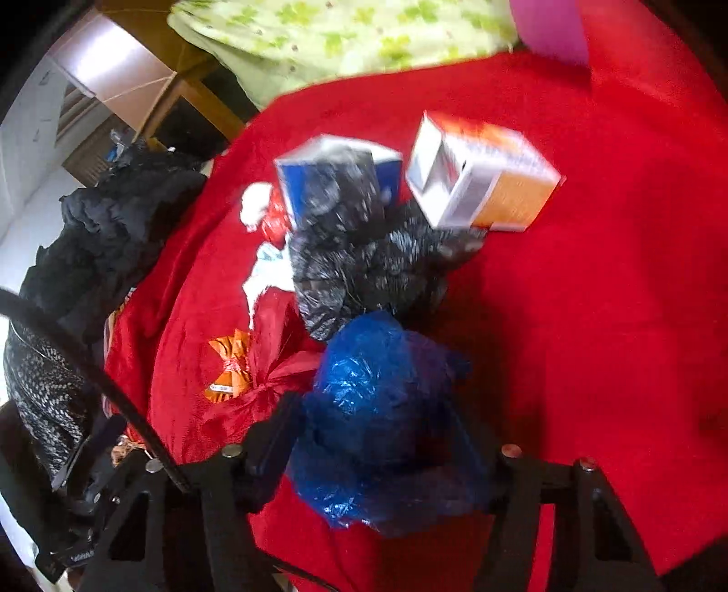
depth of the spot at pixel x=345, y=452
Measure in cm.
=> In camera coordinates, the spot at pixel x=345, y=452 has a depth of 10.3 cm.
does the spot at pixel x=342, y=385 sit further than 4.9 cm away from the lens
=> yep
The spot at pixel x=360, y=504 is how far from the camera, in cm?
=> From the lens, the spot at pixel x=360, y=504 is about 9.8 cm away.
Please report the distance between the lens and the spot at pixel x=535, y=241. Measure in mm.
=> From where the picture was taken, the spot at pixel x=535, y=241 is about 143 mm away.
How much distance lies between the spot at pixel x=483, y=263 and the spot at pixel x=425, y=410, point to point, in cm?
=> As the crow flies, the spot at pixel x=483, y=263 to the spot at pixel x=425, y=410 is 10.0 cm.
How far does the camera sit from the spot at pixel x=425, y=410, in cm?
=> The depth of the spot at pixel x=425, y=410 is 10.2 cm.
